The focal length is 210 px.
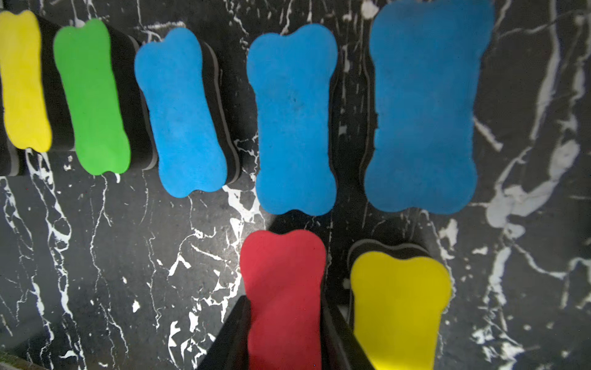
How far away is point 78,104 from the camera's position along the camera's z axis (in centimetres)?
11.3

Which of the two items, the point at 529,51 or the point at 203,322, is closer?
the point at 529,51

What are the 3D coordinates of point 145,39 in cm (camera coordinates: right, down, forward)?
(-8.2, -8.1, 12.1)

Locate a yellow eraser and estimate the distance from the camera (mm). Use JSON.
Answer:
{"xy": [400, 304], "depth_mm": 89}

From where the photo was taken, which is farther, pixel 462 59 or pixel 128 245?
pixel 128 245

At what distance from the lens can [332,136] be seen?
10.3 centimetres

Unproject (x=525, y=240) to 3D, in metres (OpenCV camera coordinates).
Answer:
(0.107, 0.022, 0.092)

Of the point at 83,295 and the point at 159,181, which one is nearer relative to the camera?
the point at 159,181

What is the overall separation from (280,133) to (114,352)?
0.712 ft

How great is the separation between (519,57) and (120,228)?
23.4 cm

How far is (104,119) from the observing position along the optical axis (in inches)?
4.36

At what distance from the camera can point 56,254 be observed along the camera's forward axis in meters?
0.168

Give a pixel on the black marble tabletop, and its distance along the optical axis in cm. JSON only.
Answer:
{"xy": [111, 256], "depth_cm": 15.3}

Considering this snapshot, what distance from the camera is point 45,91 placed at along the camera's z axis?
120mm

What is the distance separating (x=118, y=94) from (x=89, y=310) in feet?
0.553

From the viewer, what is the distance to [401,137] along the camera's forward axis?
0.262 feet

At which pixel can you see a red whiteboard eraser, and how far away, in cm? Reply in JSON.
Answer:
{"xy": [283, 288], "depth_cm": 8.7}

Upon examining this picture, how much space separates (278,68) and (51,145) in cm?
14.6

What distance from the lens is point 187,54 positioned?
0.313 feet

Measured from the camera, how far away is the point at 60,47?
11.1 centimetres
